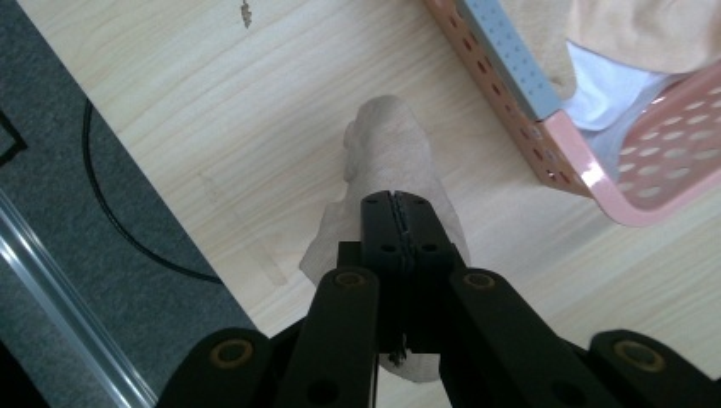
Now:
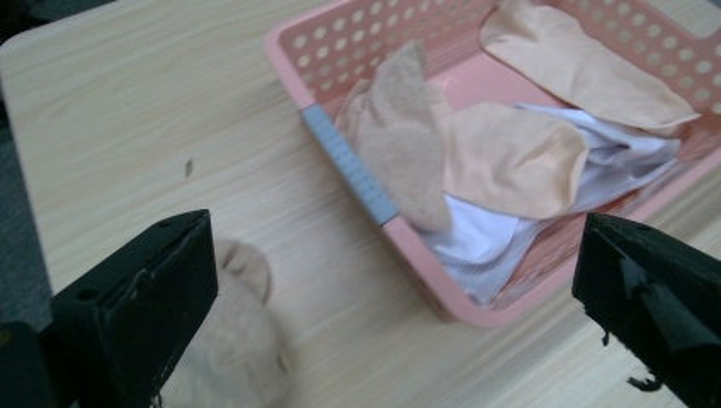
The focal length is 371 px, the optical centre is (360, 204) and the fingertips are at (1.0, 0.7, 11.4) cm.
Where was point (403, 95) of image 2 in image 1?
out of view
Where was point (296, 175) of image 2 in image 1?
[382, 19]
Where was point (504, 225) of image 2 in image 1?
[630, 81]
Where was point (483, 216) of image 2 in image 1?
[607, 70]
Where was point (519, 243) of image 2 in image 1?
[639, 102]
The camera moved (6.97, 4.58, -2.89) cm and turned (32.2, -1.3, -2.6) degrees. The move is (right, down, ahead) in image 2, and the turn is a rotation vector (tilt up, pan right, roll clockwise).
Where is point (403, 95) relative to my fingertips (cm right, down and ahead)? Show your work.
In image 1: out of view, so can't triangulate
Depth by eye ≈ 25.8 cm
Right of the camera = (x - centre x) · depth / focal length = (403 - 360) · 25.8 / 371 = 3.0 cm
Down from the camera = (y - centre y) · depth / focal length = (95 - 204) · 25.8 / 371 = -7.6 cm
Offset = (right, down, depth) - fingertips = (3.0, -7.6, 25.8) - (1.0, 0.7, 11.4) = (2.0, -8.3, 14.4) cm
Between the fingers? no
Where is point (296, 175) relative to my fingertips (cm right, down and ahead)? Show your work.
In image 1: (382, 19)
Lens distortion: small
Corrected for the turn = (382, 19) rotated by (-32.2, 1.3, 2.6) degrees = (391, 242)
Shift in x = 391 - 296 = 95 px
Pixels from centre = 391 - 360 = 31 px
Depth = (focal length · move right - pixels from centre · move ahead) / shift = (371 · 6.97 - 31 · (-2.89)) / 95 = (2585.87 - (-89.59)) / 95 = 2675.46 / 95 = 28.2 cm
Right of the camera = (x - centre x) · depth / focal length = (296 - 360) · 28.2 / 371 = -4.9 cm
Down from the camera = (y - centre y) · depth / focal length = (175 - 204) · 28.2 / 371 = -2.2 cm
Offset = (right, down, depth) - fingertips = (-4.9, -2.2, 28.2) - (1.0, 0.7, 11.4) = (-5.9, -2.9, 16.8) cm
Between the fingers? no
